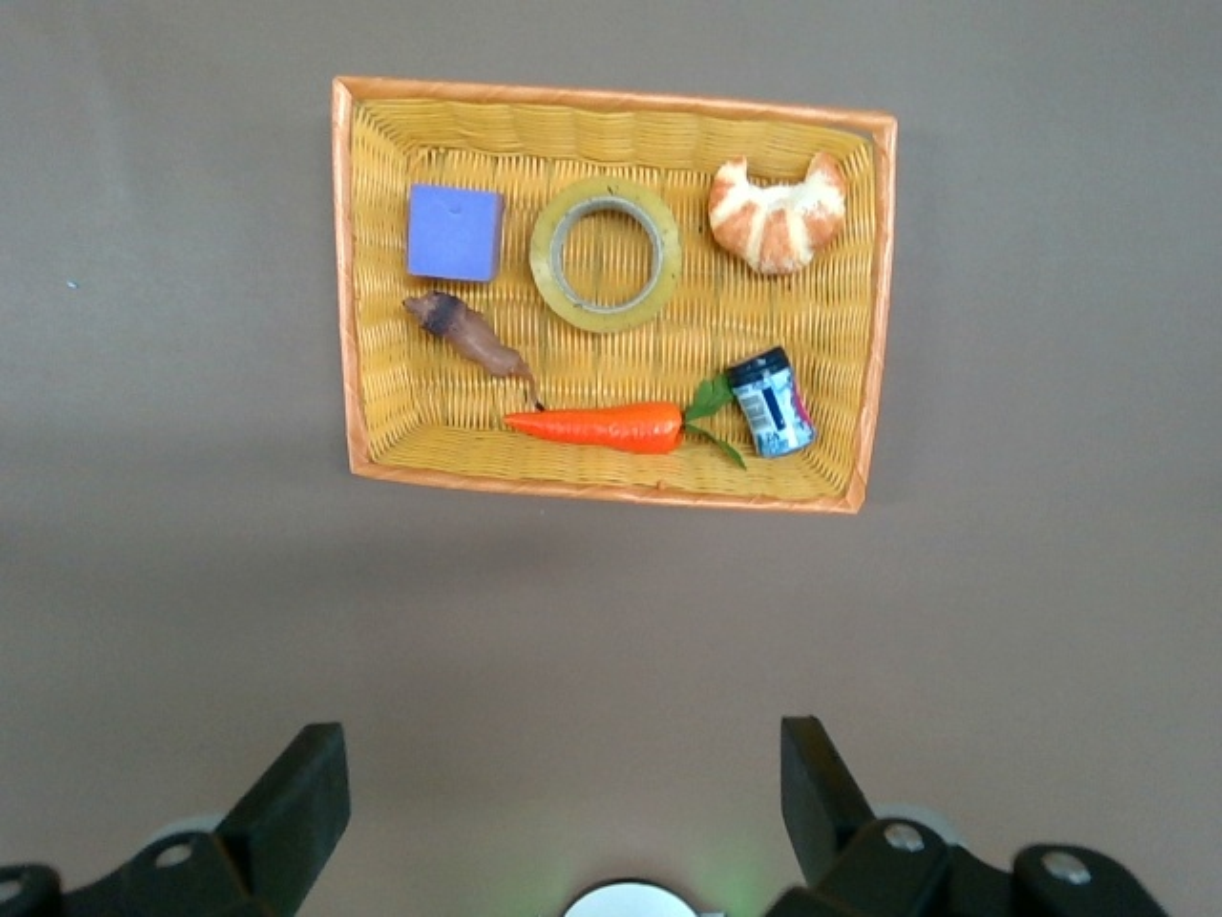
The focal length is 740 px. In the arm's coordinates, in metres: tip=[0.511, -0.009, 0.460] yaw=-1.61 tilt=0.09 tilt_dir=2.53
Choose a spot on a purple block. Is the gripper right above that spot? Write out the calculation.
Purple block: pixel (451, 220)
Going straight down, the gripper lands at: (621, 434)
Offset right in the image ≈ -0.117 m
Offset up in the image ≈ 0.160 m
Image right, in the arm's axes = (cos(yaw), sin(yaw)) = (cos(-1.61), sin(-1.61)) = (-0.039, -0.999)
Image up, in the arm's axes = (-sin(yaw), cos(yaw)) = (0.999, -0.039)
Move = offset right × image right + offset up × image up = -0.117 × (-0.039, -0.999) + 0.160 × (0.999, -0.039) = (0.164, 0.111) m
New position = tip + move = (0.511, -0.009) + (0.164, 0.111) = (0.675, 0.102) m
Distance to move = √(0.164² + 0.111²) = 0.198 m
Lined up (within 0.02 m)? 0.198 ≥ 0.02, so no
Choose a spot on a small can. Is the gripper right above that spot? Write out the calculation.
Small can: pixel (760, 381)
Going straight down, the gripper lands at: (621, 434)
Offset right in the image ≈ 0.106 m
Offset up in the image ≈ 0.043 m
Image right, in the arm's axes = (cos(yaw), sin(yaw)) = (cos(-1.61), sin(-1.61)) = (-0.039, -0.999)
Image up, in the arm's axes = (-sin(yaw), cos(yaw)) = (0.999, -0.039)
Move = offset right × image right + offset up × image up = 0.106 × (-0.039, -0.999) + 0.043 × (0.999, -0.039) = (0.039, -0.108) m
New position = tip + move = (0.511, -0.009) + (0.039, -0.108) = (0.550, -0.117) m
Distance to move = √(0.039² + (-0.108)²) = 0.115 m
Lined up (within 0.02 m)? 0.115 ≥ 0.02, so no
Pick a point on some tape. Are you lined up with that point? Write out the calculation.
Tape: pixel (596, 195)
Going straight down, the gripper lands at: (621, 434)
Offset right in the image ≈ -0.016 m
Offset up in the image ≈ 0.178 m
Image right, in the arm's axes = (cos(yaw), sin(yaw)) = (cos(-1.61), sin(-1.61)) = (-0.039, -0.999)
Image up, in the arm's axes = (-sin(yaw), cos(yaw)) = (0.999, -0.039)
Move = offset right × image right + offset up × image up = -0.016 × (-0.039, -0.999) + 0.178 × (0.999, -0.039) = (0.178, 0.009) m
New position = tip + move = (0.511, -0.009) + (0.178, 0.009) = (0.689, 0.000) m
Distance to move = √(0.178² + 0.009²) = 0.178 m
Lined up (within 0.02 m)? 0.178 ≥ 0.02, so no
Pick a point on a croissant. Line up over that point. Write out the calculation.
Croissant: pixel (774, 228)
Going straight down, the gripper lands at: (621, 434)
Offset right in the image ≈ 0.111 m
Offset up in the image ≈ 0.153 m
Image right, in the arm's axes = (cos(yaw), sin(yaw)) = (cos(-1.61), sin(-1.61)) = (-0.039, -0.999)
Image up, in the arm's axes = (-sin(yaw), cos(yaw)) = (0.999, -0.039)
Move = offset right × image right + offset up × image up = 0.111 × (-0.039, -0.999) + 0.153 × (0.999, -0.039) = (0.149, -0.117) m
New position = tip + move = (0.511, -0.009) + (0.149, -0.117) = (0.660, -0.126) m
Distance to move = √(0.149² + (-0.117)²) = 0.189 m
Lined up before the move (within 0.02 m)? 0.189 ≥ 0.02, so no
